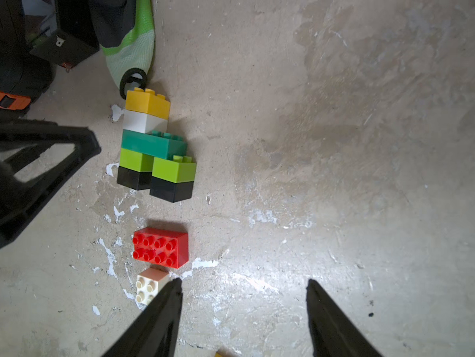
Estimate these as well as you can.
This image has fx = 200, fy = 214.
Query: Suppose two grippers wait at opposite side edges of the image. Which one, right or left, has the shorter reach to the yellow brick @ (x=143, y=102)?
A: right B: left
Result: B
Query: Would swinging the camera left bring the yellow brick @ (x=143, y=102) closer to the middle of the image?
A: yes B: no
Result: A
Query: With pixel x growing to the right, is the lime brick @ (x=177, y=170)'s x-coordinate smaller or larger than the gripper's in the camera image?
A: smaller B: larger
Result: A
